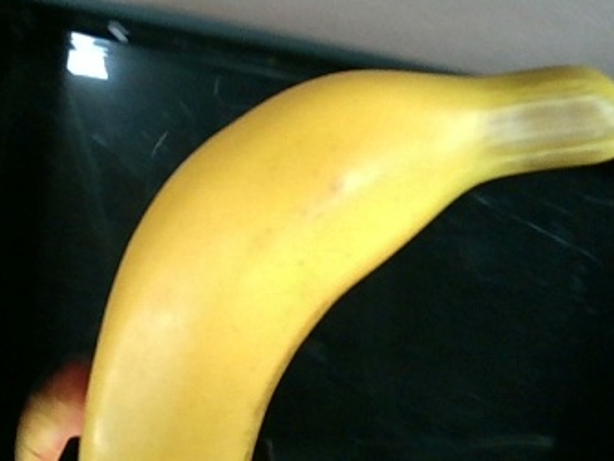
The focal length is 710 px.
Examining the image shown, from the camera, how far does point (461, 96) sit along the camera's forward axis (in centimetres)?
12.8

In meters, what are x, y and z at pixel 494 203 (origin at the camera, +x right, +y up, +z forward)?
(0.073, 0.010, 0.291)

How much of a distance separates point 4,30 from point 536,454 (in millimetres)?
283

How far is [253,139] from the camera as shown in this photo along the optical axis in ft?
0.407

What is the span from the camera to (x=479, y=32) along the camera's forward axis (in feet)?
0.912

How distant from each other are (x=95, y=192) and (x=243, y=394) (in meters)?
0.194

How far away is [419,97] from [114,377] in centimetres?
7.1

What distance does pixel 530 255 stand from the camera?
0.295m

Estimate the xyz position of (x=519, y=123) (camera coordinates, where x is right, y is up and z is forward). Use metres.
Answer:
(0.036, 0.018, 0.127)

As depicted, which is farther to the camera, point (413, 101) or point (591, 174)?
point (591, 174)

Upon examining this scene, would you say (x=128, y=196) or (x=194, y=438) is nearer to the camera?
(x=194, y=438)

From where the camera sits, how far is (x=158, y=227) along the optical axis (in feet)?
0.401

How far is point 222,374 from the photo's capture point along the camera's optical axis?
0.387 feet

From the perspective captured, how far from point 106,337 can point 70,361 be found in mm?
202

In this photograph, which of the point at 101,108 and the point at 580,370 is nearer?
the point at 101,108

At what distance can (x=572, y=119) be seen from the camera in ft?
0.421

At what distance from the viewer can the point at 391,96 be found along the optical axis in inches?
4.93

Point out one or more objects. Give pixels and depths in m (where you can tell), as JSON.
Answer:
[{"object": "banana", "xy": [242, 339], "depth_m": 0.117}, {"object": "apple", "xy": [50, 439]}]
